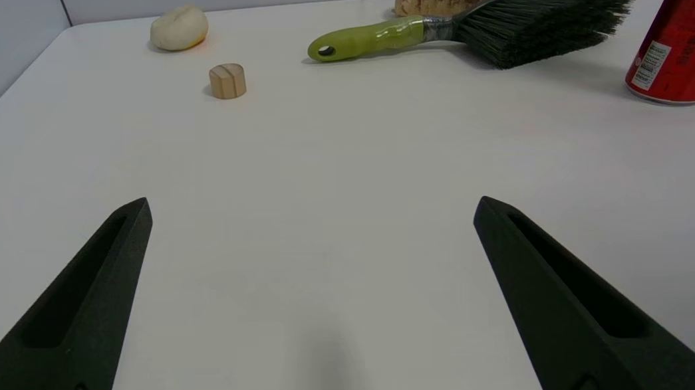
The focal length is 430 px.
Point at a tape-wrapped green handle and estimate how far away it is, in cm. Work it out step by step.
Location: (402, 32)
Endpoints: (308, 50), (452, 23)
Span in pixels = √((452 − 308)² + (50 − 23)²) = 147 px
Physical span ≈ 14.6 cm
Depth = focal length × physical span ÷ span in pixels = 430 × 14.6 ÷ 147 = 42.7 cm
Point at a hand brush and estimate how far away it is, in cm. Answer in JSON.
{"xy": [533, 24], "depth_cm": 37.4}
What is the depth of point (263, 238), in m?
0.260
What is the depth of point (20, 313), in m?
0.232
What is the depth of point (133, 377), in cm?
19.8
